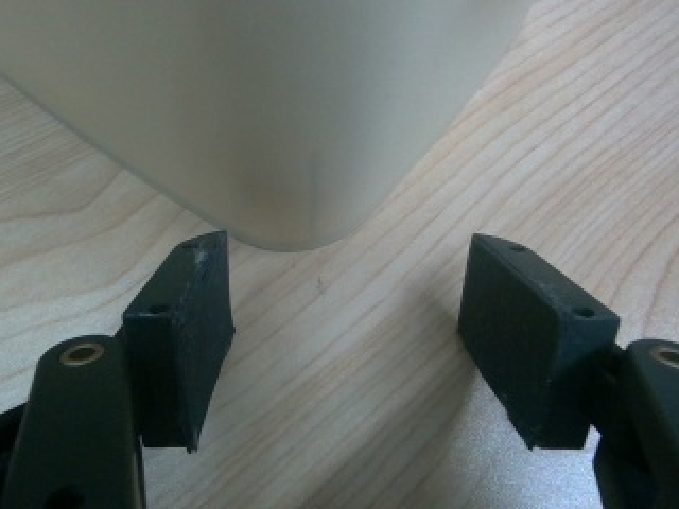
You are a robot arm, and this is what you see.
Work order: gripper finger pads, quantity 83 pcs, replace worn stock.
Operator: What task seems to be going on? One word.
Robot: Grasping
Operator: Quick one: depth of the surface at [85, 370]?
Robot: 5.9 cm
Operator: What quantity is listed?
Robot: 83 pcs
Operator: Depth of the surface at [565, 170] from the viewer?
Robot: 13.5 cm
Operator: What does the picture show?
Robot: It shows an open black gripper near a smooth, off-white object on a light wood-grain surface.
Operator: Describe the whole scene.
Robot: Two black gripper fingers are held open above a pale surface with a wood-grain pattern. A smooth, whitish object with a rounded corner fills much of the top of the view. A soft shadow falls on the surface between the fingers and toward the bottom.
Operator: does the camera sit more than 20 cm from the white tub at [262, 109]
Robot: no
